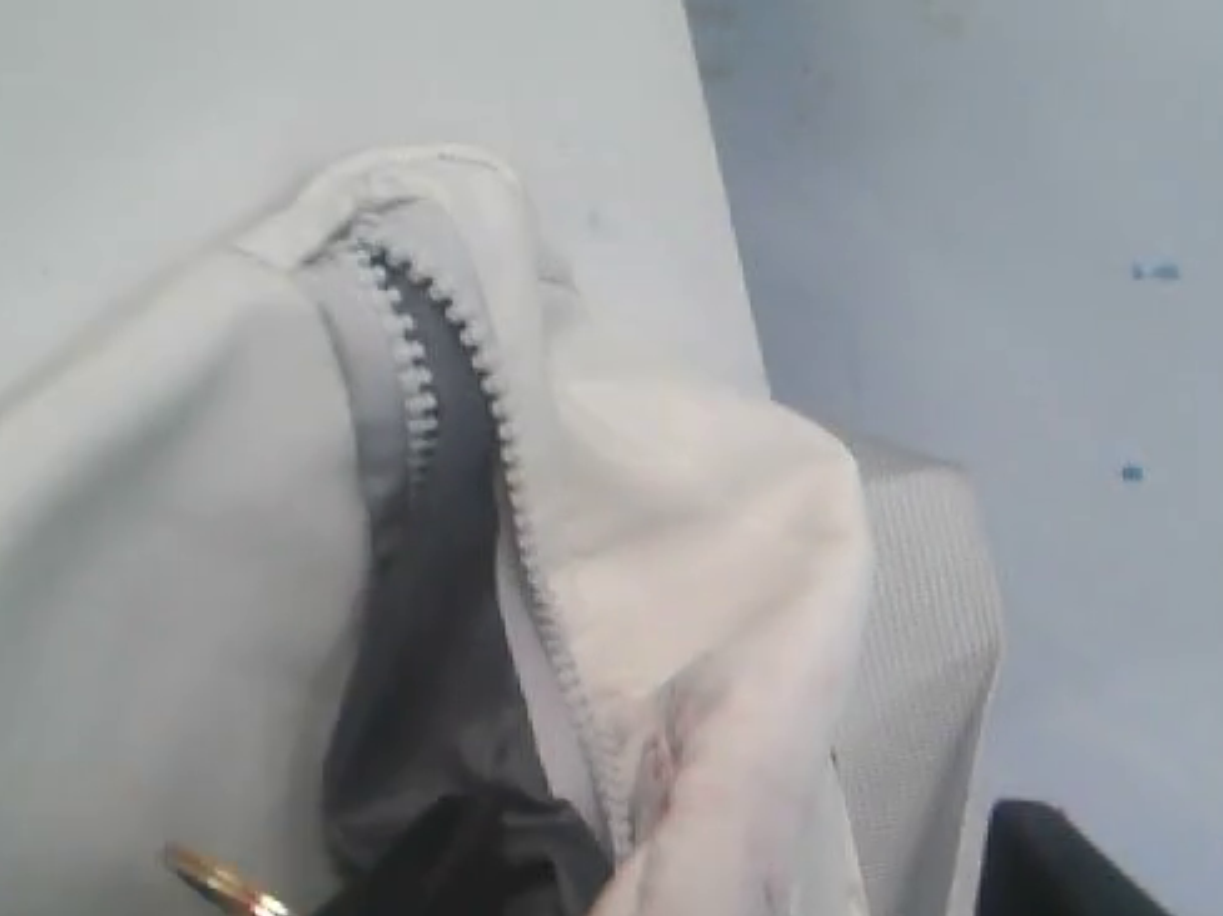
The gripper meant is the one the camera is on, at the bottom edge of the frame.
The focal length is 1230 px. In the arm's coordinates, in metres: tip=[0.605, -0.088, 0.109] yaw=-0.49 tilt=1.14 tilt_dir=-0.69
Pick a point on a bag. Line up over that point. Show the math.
Bag: pixel (716, 576)
Going straight down, the gripper lands at: (191, 680)
Gap right in the picture: about 0.066 m
Gap up in the picture: about -0.013 m, ignoring height (the point only appears above the landing spot because of the viewpoint)
Picture right, in the arm's axes = (cos(yaw), sin(yaw)) = (cos(-0.49), sin(-0.49)) = (0.882, -0.471)
Picture up, in the arm's axes = (-sin(yaw), cos(yaw)) = (0.471, 0.882)
Move = gap right * picture right + gap up * picture up = 0.066 * (0.882, -0.471) + (-0.013) * (0.471, 0.882) = (0.052, -0.043) m
Goal = tip + move = (0.605, -0.088) + (0.052, -0.043) = (0.657, -0.131) m
Distance to move = sqrt(0.052^2 + (-0.043)^2) = 0.067 m
Lined up before moving (within 0.02 m)? 0.067 >= 0.02, so no
